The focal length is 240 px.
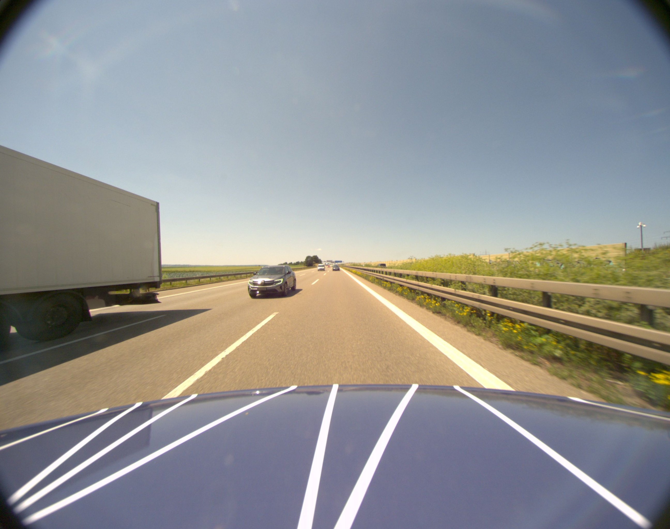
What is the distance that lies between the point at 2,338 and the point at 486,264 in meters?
13.1

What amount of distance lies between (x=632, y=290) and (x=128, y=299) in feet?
43.4

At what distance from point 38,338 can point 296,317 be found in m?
6.56

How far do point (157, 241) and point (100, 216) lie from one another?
6.93 ft

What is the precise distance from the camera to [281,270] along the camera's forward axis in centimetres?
1321

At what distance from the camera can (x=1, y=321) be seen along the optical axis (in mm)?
4541

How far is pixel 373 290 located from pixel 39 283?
1223 cm

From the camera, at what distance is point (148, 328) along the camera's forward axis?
6698 mm

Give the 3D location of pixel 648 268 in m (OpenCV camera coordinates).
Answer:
(5.40, 0.02, 4.06)

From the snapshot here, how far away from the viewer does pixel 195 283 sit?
22.2 m

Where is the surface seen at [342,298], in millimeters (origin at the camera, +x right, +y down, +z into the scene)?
(312, 1505, 11116)

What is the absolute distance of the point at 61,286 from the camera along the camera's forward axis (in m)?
5.45

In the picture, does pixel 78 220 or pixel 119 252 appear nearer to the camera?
pixel 78 220

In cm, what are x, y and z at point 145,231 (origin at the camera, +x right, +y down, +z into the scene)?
(-645, -119, 794)

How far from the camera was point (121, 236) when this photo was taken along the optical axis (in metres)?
7.05

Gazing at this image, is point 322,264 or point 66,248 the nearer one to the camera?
point 66,248

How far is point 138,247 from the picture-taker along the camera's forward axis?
25.1 feet

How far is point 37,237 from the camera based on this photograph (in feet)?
16.6

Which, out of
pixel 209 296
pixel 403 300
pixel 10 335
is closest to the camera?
pixel 10 335

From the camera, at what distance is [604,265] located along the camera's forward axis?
161 inches

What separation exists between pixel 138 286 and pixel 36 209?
315 centimetres

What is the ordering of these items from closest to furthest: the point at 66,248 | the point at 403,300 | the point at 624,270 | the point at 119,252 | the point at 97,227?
the point at 624,270 < the point at 66,248 < the point at 97,227 < the point at 119,252 < the point at 403,300

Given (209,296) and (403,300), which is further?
(209,296)
